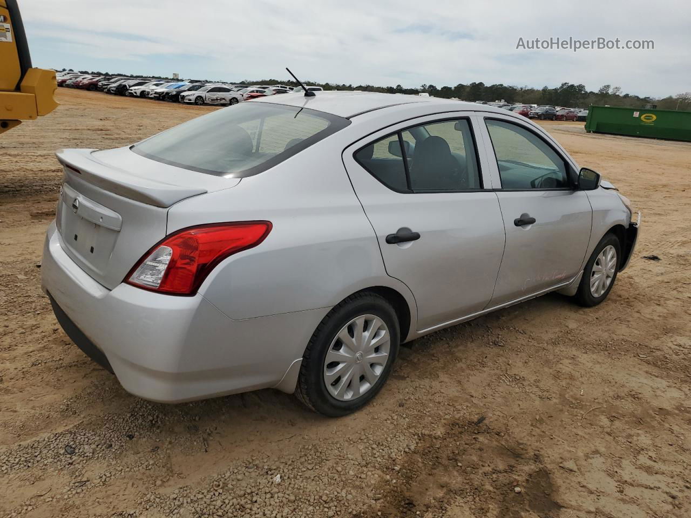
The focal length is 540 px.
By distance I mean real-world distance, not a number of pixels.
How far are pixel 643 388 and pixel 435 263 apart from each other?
173 cm

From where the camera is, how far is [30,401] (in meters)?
2.89

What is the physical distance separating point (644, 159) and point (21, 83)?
18.6 m

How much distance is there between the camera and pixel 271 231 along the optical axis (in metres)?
2.38

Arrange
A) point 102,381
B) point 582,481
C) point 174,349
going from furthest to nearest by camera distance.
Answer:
point 102,381, point 582,481, point 174,349

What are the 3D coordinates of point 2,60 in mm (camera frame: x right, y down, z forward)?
(-4323, -2510, 6762)

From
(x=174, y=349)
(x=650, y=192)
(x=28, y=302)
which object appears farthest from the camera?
(x=650, y=192)

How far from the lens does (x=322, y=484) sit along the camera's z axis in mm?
2480

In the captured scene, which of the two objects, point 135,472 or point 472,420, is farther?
point 472,420

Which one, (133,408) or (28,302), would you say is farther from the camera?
(28,302)

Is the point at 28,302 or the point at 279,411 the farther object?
the point at 28,302

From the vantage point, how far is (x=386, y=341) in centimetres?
298

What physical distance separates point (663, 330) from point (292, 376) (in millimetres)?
3434

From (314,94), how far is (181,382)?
2.15m

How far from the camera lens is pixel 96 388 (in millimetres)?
3031

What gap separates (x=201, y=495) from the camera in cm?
237

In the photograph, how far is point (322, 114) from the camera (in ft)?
10.0

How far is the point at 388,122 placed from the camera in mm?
3010

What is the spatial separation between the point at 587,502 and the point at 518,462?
0.35 metres

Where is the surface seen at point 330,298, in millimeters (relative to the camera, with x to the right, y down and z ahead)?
(-73, 189, 2551)

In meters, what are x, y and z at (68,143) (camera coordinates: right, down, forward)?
(-6.79, -2.84, 13.14)

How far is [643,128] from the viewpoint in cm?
3170

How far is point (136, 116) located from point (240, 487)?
21.8 metres
